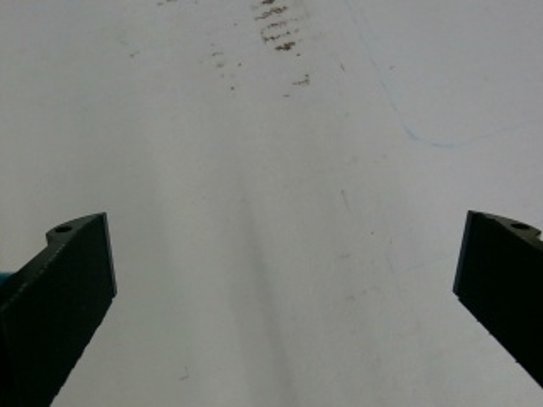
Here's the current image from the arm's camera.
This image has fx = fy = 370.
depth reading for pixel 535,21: 30.7 cm
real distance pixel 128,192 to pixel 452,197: 22.4 cm
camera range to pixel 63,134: 25.4 cm
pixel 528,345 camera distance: 8.0 cm
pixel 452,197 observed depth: 26.5 cm
